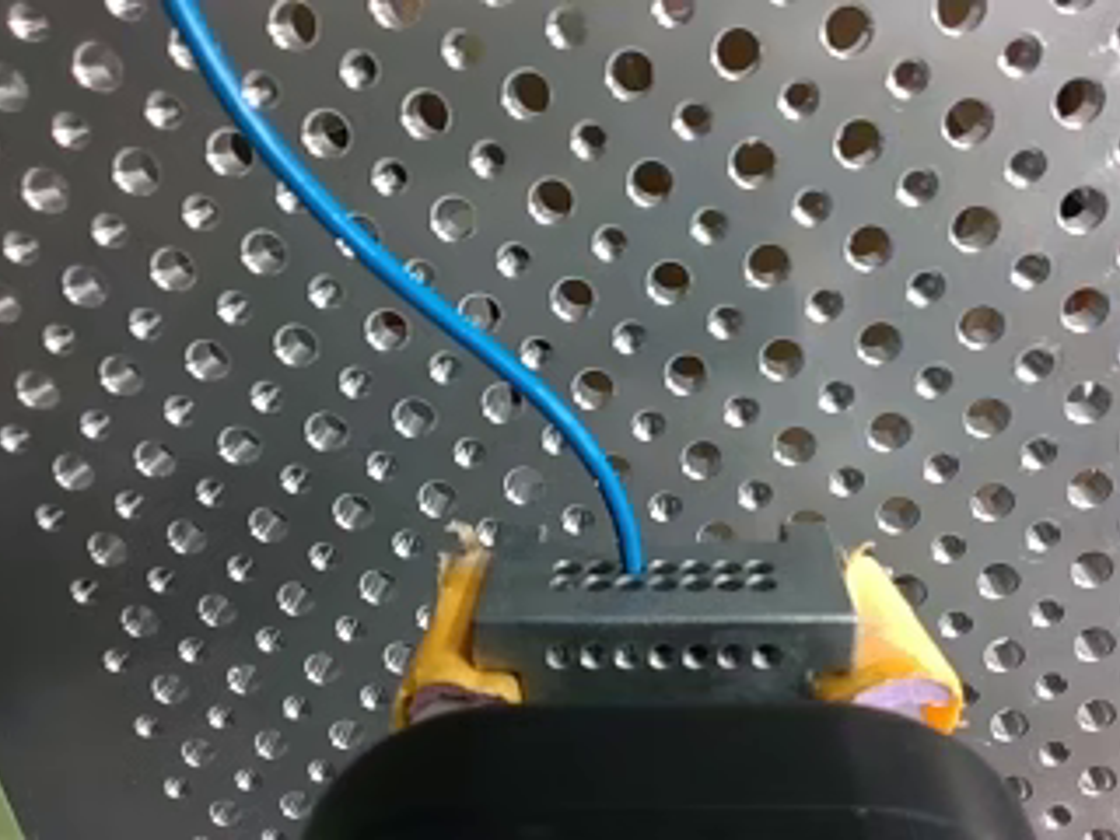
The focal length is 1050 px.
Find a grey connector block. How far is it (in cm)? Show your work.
Position in the image: (708, 631)
Edges: (476, 622), (851, 612)
Size in the image = √((851 - 476)² + (622 - 612)²) = 375 px
Physical size ≈ 3.9 cm
Depth = focal length × physical size / size in the image = 1050 × 3.9 / 375 = 10.9 cm
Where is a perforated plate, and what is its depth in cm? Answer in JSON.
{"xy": [925, 257], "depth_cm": 20.8}
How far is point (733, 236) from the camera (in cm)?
20.9
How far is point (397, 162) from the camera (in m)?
0.21
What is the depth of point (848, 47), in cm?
19.6
